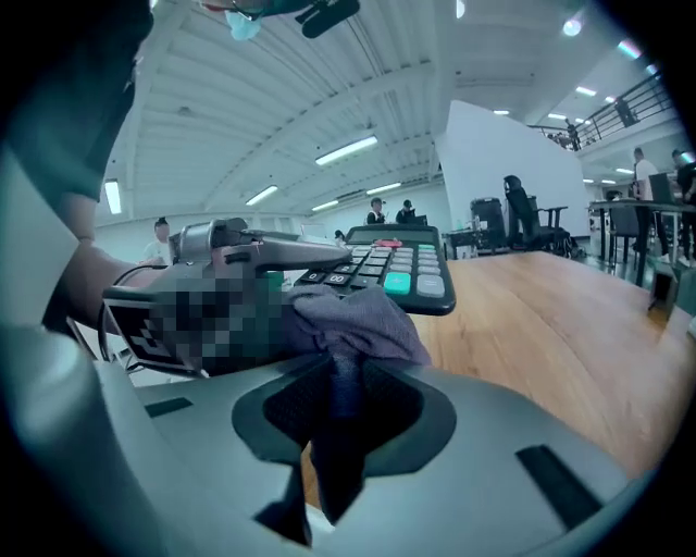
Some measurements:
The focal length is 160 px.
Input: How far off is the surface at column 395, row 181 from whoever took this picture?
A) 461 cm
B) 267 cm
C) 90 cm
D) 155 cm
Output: A) 461 cm
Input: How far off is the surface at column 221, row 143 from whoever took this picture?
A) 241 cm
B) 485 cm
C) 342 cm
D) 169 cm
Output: D) 169 cm
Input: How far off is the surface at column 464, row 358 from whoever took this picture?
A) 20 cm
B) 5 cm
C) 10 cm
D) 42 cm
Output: A) 20 cm
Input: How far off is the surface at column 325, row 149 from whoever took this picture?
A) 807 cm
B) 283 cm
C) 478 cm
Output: B) 283 cm
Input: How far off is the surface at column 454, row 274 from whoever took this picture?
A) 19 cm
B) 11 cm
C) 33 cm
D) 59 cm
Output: D) 59 cm
